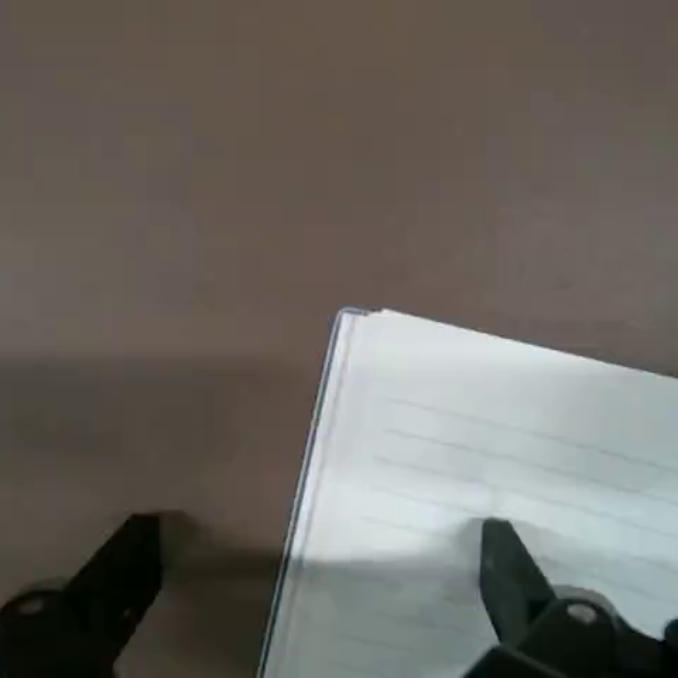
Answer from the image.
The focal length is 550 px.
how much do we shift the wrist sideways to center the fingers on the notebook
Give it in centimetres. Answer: 8.5 cm right
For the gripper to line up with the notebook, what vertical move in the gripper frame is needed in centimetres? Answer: 1.7 cm up
